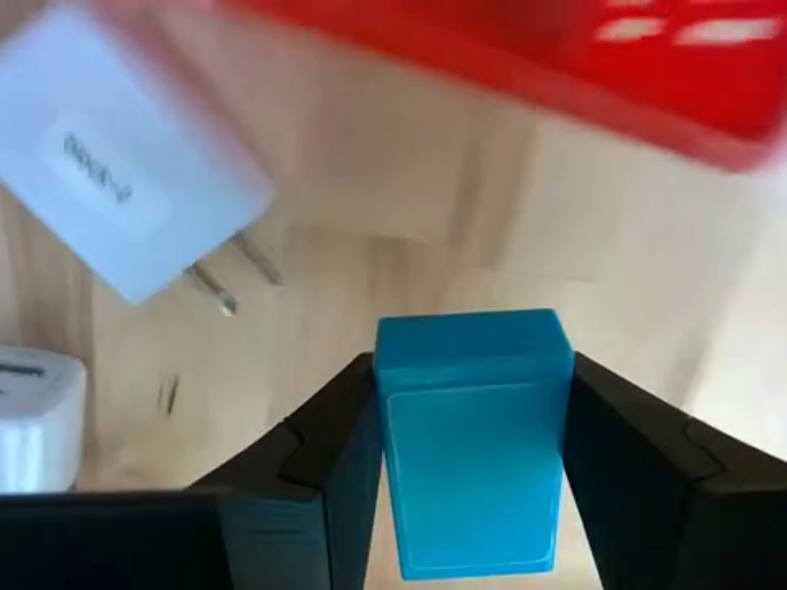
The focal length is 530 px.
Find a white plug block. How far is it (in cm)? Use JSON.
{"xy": [79, 115], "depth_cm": 9.4}
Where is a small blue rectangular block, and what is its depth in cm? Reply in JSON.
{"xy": [473, 367], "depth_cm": 9.3}
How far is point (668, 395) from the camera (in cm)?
17.8
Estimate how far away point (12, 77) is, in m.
0.091
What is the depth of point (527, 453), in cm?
10.0
